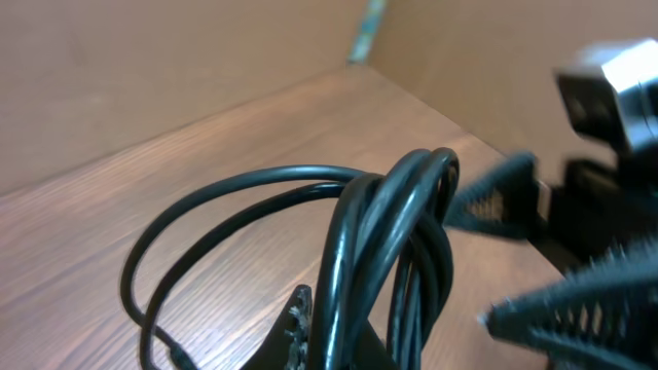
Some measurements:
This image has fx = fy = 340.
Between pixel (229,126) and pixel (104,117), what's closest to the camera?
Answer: Pixel (104,117)
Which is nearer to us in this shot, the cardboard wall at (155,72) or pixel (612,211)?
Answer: Pixel (612,211)
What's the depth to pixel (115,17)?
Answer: ~44.6 centimetres
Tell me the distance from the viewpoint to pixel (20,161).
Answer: ~46.9 centimetres
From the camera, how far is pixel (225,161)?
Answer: ~62.3 centimetres
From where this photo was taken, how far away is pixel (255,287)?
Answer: ~48.4 centimetres
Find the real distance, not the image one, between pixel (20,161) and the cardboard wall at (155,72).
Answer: ~22.8 centimetres
